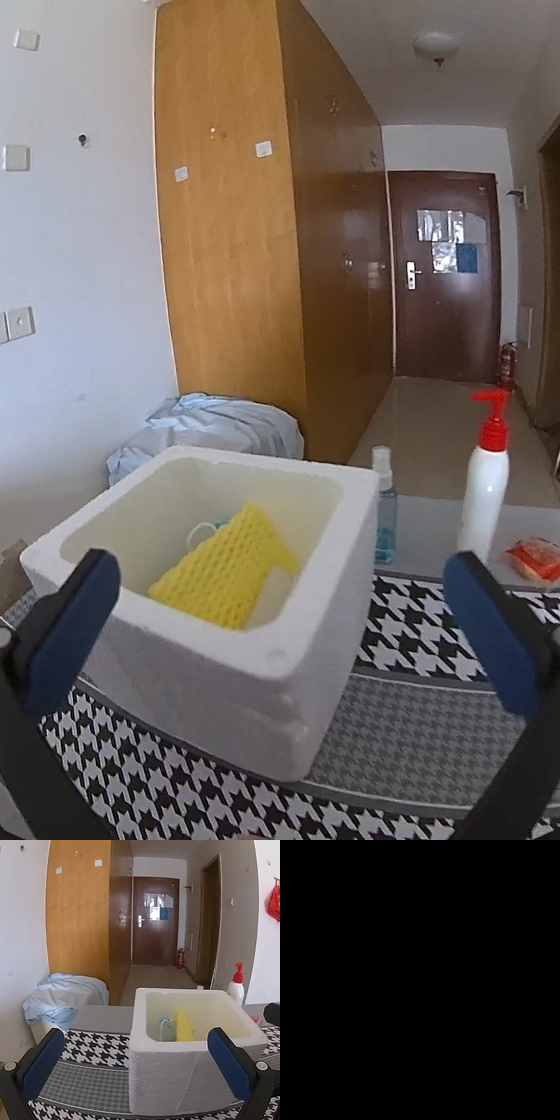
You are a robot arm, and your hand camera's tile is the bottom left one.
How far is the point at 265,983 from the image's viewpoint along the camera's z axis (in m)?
1.33

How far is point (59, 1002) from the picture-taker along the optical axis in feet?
3.50

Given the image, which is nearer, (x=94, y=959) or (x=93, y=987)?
(x=93, y=987)

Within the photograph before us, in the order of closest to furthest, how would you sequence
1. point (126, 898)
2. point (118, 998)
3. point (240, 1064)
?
1. point (240, 1064)
2. point (118, 998)
3. point (126, 898)

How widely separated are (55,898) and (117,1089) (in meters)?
1.49

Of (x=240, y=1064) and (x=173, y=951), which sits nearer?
(x=240, y=1064)

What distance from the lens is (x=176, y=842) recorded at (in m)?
2.33

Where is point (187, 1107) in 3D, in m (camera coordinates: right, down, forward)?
(0.074, 0.195, 0.207)

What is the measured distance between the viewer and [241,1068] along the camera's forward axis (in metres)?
0.07

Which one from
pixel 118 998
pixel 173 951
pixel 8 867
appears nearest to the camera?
pixel 8 867

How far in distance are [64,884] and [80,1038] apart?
1.33m

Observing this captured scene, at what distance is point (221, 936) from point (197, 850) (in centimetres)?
189.4

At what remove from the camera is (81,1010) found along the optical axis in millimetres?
555

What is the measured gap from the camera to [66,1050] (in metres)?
0.36

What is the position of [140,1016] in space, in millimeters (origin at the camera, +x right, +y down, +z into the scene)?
(0, 50, 229)

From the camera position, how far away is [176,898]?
3478 mm

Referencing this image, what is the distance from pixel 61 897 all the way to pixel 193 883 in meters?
2.65

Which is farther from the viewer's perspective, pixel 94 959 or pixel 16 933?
pixel 94 959

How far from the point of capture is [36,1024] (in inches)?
41.12

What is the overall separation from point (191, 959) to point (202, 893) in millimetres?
1299

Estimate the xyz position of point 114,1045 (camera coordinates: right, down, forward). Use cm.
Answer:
(-6.2, 16.1, 40.3)

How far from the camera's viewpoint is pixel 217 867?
1.91m

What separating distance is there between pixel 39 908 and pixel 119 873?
0.97 metres
